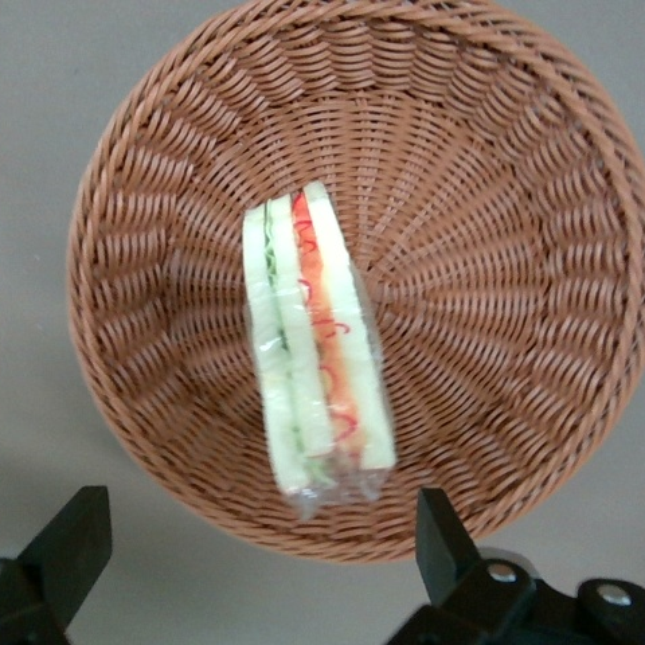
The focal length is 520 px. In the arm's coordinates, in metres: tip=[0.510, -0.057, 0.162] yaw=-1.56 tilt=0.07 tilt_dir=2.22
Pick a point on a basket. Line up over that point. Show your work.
Basket: pixel (477, 160)
Where the gripper would land: (280, 440)
Offset right in the picture ≈ 0.097 m
Offset up in the picture ≈ 0.116 m
Picture right, in the arm's axes = (cos(yaw), sin(yaw)) = (cos(-1.56), sin(-1.56)) = (0.011, -1.000)
Picture up, in the arm's axes = (-sin(yaw), cos(yaw)) = (1.000, 0.011)
Move = offset right · picture right + offset up · picture up = 0.097 · (0.011, -1.000) + 0.116 · (1.000, 0.011) = (0.117, -0.096) m
New position = tip + move = (0.510, -0.057) + (0.117, -0.096) = (0.627, -0.153) m
Length of the move = √(0.117² + (-0.096)²) = 0.151 m
Lined up before the move (within 0.02 m)? 0.151 ≥ 0.02, so no
